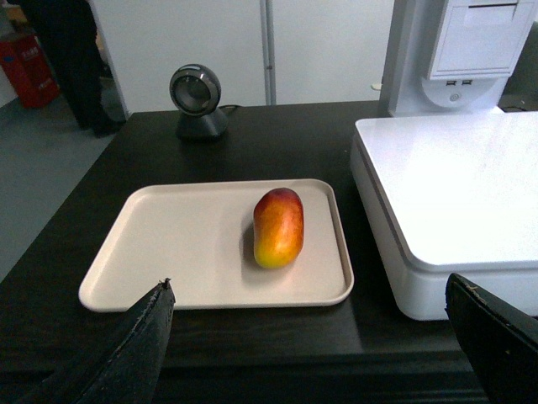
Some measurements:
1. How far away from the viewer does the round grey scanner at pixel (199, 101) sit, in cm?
~63.2 centimetres
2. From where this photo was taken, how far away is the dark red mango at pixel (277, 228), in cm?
~37.5 centimetres
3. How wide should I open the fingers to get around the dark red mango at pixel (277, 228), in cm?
~5.9 centimetres
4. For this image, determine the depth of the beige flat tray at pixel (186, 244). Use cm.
~43.5 centimetres
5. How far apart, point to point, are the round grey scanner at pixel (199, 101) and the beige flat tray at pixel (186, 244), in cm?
~31.7 centimetres
